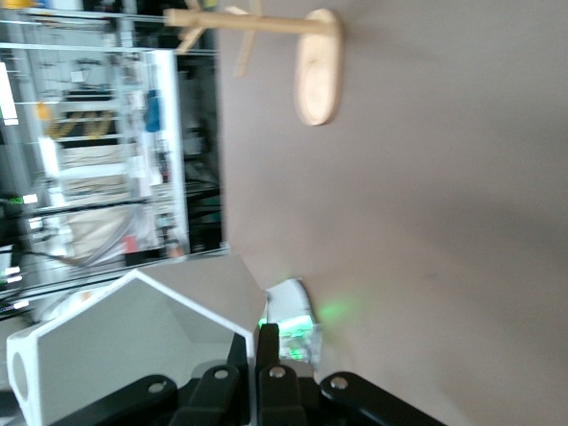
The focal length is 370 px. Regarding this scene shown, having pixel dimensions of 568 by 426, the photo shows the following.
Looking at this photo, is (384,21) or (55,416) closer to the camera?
(55,416)

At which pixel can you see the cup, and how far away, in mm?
(294,323), 988 mm

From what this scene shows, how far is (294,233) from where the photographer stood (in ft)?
3.39

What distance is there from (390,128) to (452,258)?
0.756 feet

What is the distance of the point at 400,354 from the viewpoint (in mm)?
682

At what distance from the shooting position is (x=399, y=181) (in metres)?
0.61

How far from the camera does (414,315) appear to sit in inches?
24.83

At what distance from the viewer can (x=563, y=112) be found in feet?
1.21

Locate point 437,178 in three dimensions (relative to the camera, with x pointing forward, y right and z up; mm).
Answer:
(537, 223, 49)

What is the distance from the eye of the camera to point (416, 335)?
63.1 centimetres

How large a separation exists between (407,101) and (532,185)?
0.743ft

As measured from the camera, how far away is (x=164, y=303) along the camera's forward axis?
0.639ft

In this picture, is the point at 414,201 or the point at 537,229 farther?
the point at 414,201

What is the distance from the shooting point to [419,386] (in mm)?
644

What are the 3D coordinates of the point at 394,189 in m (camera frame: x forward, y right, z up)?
(0.626, 0.187, 0.040)

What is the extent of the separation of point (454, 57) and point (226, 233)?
135.2 centimetres

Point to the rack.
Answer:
(262,22)

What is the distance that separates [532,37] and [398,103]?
215 mm

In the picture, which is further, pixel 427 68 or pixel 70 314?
pixel 427 68
